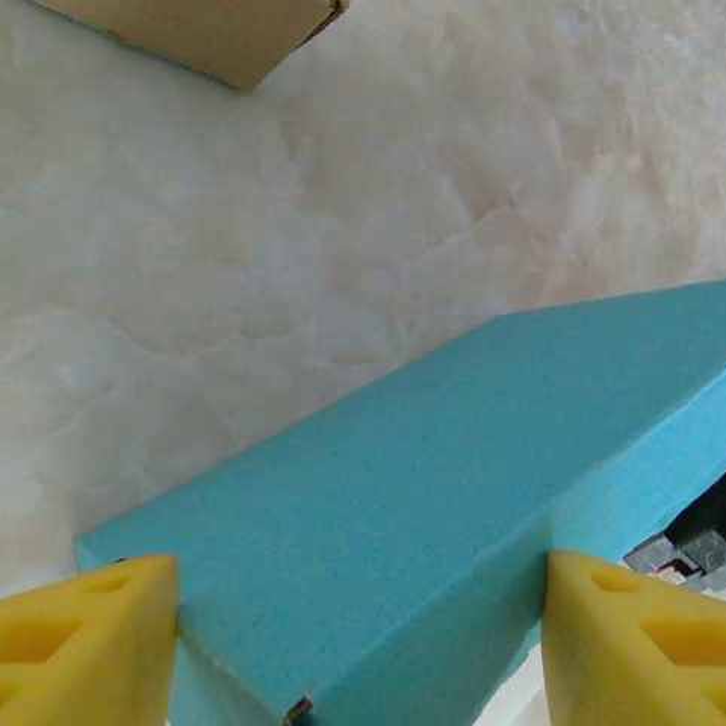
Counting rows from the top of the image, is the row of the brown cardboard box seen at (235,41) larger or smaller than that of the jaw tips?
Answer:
The row number is smaller for the brown cardboard box seen at (235,41).
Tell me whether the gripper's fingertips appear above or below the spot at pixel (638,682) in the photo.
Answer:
The gripper's fingertips appear above the spot at pixel (638,682) in the photo.
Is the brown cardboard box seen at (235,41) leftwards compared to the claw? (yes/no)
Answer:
Yes.
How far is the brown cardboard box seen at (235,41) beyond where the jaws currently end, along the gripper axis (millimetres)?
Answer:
123 millimetres ahead.
